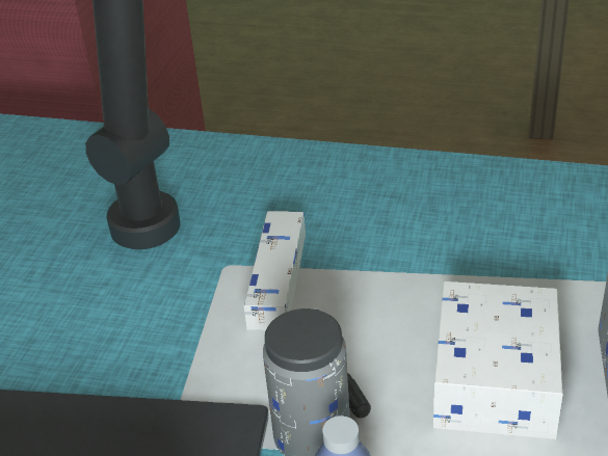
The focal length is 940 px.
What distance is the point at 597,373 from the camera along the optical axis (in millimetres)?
1001

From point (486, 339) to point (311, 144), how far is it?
52.2cm

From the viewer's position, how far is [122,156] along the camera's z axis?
112.7cm

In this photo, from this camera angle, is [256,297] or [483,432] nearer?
[483,432]

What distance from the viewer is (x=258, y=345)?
1.067 metres

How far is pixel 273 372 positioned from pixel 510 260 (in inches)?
16.43

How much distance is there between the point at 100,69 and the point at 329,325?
428mm

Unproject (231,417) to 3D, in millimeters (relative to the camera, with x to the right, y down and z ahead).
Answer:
(-75, 195, 971)

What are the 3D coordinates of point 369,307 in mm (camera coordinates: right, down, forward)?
(77, 94, 1104)

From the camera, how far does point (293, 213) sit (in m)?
1.195

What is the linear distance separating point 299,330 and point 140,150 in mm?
382

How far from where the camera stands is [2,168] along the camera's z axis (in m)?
1.393

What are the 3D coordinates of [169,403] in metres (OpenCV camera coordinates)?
(-0.141, 0.185, 0.991)

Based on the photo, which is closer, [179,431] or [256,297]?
[179,431]

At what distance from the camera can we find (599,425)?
3.106 ft

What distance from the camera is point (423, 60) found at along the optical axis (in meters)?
2.886

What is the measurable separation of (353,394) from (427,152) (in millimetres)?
489

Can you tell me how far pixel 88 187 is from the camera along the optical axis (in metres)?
1.340

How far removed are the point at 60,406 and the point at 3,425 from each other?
60 millimetres

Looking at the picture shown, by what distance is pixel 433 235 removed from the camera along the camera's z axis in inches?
47.41
